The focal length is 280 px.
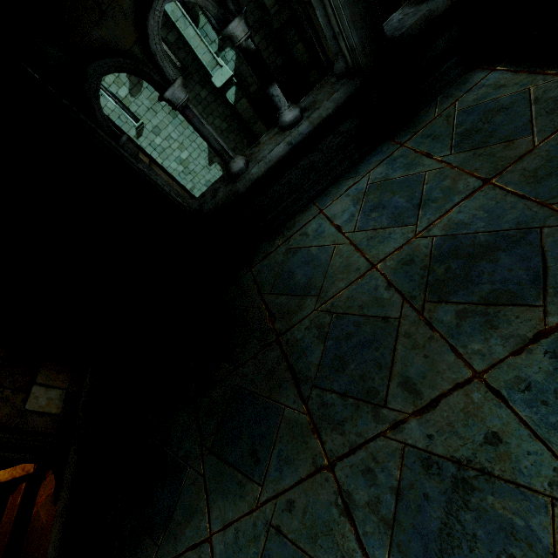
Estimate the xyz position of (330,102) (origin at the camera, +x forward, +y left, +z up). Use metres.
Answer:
(3.53, -0.65, 2.23)

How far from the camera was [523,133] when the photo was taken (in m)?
2.84

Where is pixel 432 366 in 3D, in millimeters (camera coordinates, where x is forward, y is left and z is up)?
(2254, -1236, -708)

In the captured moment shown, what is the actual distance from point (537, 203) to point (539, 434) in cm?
187

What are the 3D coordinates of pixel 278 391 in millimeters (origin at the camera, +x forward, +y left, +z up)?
(2936, 5, -1188)

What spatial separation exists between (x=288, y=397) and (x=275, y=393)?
0.16 m

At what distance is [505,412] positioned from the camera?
1.87 meters

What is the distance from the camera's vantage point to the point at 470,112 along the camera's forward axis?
11.1ft

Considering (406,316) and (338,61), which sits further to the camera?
(338,61)

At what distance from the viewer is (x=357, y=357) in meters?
2.65

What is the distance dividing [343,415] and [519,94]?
3938mm

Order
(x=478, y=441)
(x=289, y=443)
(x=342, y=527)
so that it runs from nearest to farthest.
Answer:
(x=478, y=441) → (x=342, y=527) → (x=289, y=443)

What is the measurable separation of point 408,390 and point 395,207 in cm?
207

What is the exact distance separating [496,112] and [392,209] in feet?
5.13

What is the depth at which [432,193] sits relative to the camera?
3.11m

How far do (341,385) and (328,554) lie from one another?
118 centimetres

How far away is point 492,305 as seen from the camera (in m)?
2.23

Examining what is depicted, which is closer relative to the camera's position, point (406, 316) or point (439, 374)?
point (439, 374)

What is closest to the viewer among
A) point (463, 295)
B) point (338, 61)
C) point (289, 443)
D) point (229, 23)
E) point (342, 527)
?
point (342, 527)

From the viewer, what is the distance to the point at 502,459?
1.77 m

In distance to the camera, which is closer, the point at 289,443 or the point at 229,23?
the point at 289,443

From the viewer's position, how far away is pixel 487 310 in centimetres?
223

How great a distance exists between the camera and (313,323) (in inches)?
123
